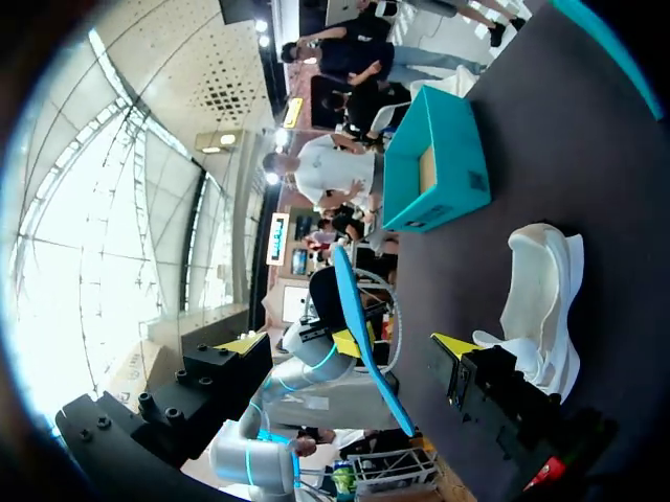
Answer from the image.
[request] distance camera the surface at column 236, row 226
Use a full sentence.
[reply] In camera coordinates, the surface at column 236, row 226 has a depth of 6.07 meters.
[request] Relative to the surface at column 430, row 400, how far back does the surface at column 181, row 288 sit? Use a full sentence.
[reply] Seen from the camera, the surface at column 181, row 288 lies further off than the surface at column 430, row 400 by about 3.88 meters.
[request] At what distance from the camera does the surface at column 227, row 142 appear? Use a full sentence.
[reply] The photo places the surface at column 227, row 142 at a depth of 4.95 meters.
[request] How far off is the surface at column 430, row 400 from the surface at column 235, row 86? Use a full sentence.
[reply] A string stretched from the surface at column 235, row 86 to the surface at column 430, row 400 would measure 6.59 meters.
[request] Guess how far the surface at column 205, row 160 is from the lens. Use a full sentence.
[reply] Seen from the camera, the surface at column 205, row 160 lies at a depth of 4.94 meters.
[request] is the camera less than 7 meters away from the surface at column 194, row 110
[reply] Yes.
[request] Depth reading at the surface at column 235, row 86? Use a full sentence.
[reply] The distance from the camera to the surface at column 235, row 86 comes out to 3.76 meters.
